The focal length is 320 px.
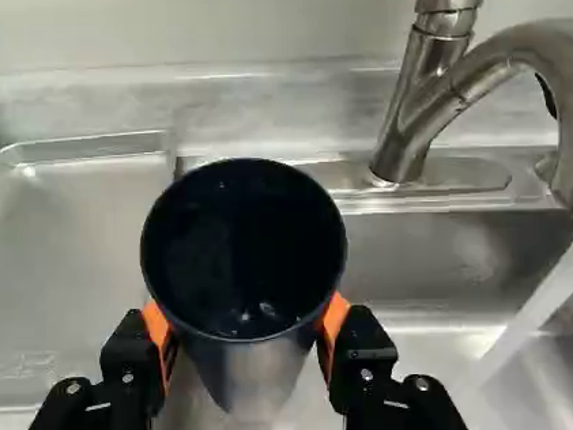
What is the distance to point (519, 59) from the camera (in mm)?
187

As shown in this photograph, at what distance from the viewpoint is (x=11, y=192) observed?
14.22 inches

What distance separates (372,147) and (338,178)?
9.1cm

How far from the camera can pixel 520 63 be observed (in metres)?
0.188

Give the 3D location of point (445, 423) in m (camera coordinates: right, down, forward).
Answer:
(0.051, 0.068, 0.108)

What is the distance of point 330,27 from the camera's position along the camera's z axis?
0.378 m

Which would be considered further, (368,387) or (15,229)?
(15,229)

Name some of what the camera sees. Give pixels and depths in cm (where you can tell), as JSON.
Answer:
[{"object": "dark blue cup", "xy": [253, 365]}, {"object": "metal tray", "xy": [14, 283], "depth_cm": 28.0}]

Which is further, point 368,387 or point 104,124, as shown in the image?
point 104,124

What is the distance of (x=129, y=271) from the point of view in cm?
29.2

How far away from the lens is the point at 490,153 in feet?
1.454

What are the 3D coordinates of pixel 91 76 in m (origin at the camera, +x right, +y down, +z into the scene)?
(-0.230, -0.163, 0.366)

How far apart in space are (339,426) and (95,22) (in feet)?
1.811

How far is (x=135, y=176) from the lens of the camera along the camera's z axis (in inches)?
15.17

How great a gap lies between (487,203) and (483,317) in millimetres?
216

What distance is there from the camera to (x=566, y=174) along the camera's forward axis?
143 millimetres

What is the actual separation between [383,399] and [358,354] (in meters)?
0.016

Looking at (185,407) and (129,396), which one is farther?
(185,407)
